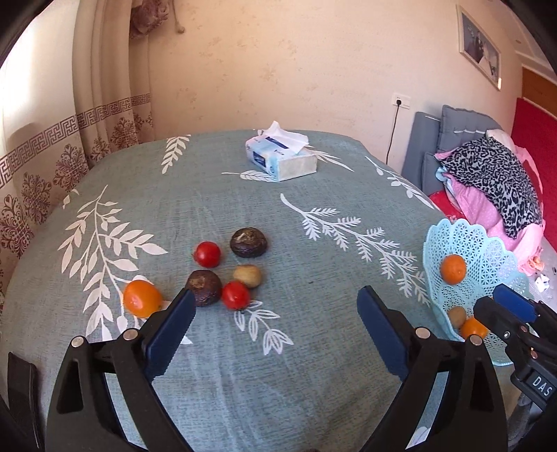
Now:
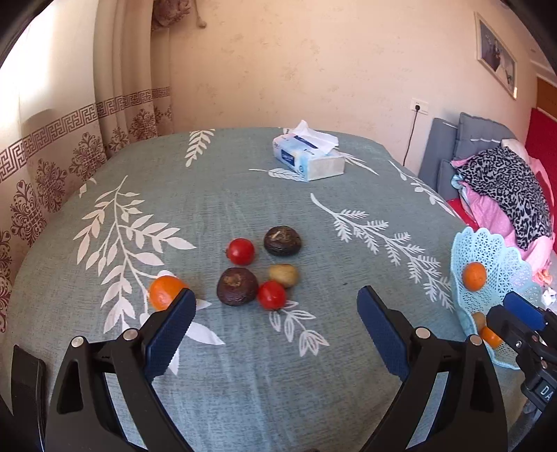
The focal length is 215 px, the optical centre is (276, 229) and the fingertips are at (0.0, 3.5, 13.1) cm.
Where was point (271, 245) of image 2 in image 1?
[235, 247]
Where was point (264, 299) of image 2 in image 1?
[227, 299]
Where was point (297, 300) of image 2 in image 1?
[261, 300]
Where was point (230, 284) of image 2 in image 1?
[195, 286]
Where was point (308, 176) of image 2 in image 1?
[279, 177]
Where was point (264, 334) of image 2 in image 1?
[229, 333]
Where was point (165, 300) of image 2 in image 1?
[137, 302]
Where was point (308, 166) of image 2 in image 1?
[279, 166]
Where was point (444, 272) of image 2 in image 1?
[420, 266]
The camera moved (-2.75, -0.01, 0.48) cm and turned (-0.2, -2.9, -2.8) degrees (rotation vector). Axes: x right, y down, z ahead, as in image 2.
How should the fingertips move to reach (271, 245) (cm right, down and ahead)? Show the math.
Match in image 1: (235, 247)
Lens distortion: small
With the camera's turn undone = (235, 247) rotated by (0.2, 2.9, 2.8) degrees = (245, 244)
Shift in x = 245 - 271 = -26 px
Pixels from centre = 245 - 276 = -31 px
Depth = (focal length * move right - pixels from centre * move ahead) / shift = (215 * (-2.75) - (-31) * 0.48) / (-26) = (-591.25 - (-14.88)) / (-26) = -576.37 / (-26) = 22.2 cm
Right of the camera = (x - centre x) * depth / focal length = (271 - 276) * 22.2 / 215 = -0.5 cm
Down from the camera = (y - centre y) * depth / focal length = (245 - 229) * 22.2 / 215 = 1.7 cm
Offset = (right, down, depth) - fingertips = (-0.5, 1.7, 22.2) - (0.0, 3.5, 13.1) = (-0.5, -1.8, 9.1) cm
Would the fingertips close on that exact spot? no
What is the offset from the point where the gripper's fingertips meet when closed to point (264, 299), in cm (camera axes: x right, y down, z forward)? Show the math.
Match in image 1: (227, 299)
Lens distortion: too large to triangulate
Estimated depth: about 18.0 cm
Right of the camera: about -1.0 cm
Down from the camera: about 6.1 cm
Offset = (right, down, depth) - fingertips = (-1.0, 6.1, 18.0) - (0.0, 3.5, 13.1) = (-1.0, 2.6, 4.9) cm
Would the fingertips close on that exact spot? no
